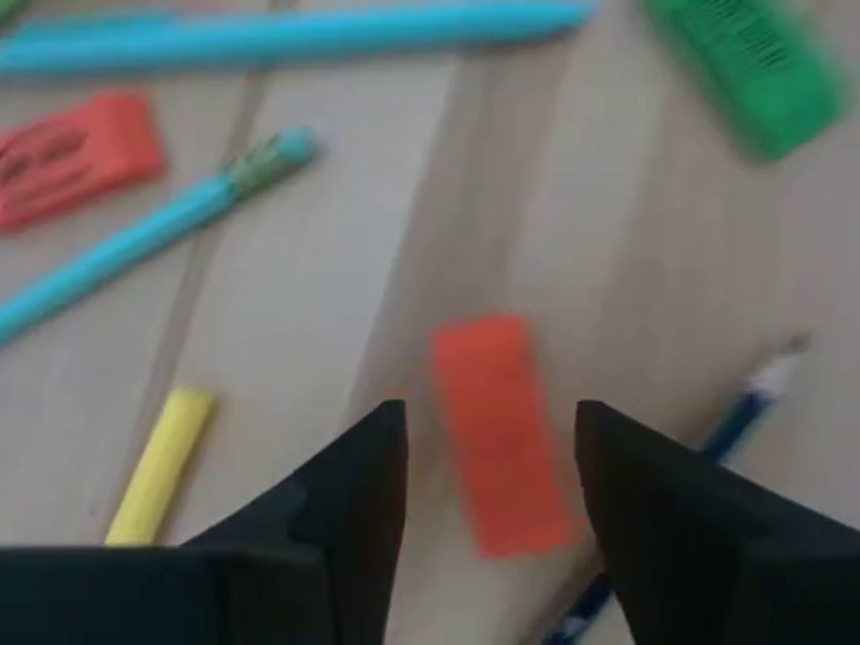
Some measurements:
Which side of the red block seen at (482, 348) would I tap, left or right as seen in the image, to move it farther from the green block seen at (773, 79)?
a. left
b. right
Answer:
b
If you cut out the red block seen at (482, 348) and the green block seen at (773, 79) and pasted them in a row keeping their left-to-right order, which would be leftmost, the red block seen at (482, 348) or the green block seen at (773, 79)?
a. the red block
b. the green block
Answer:
a
Cropping in from just one edge, from which edge, bottom or top, would the red block seen at (482, 348) survive longer than the green block seen at (773, 79)?
a. top
b. bottom
Answer:
a
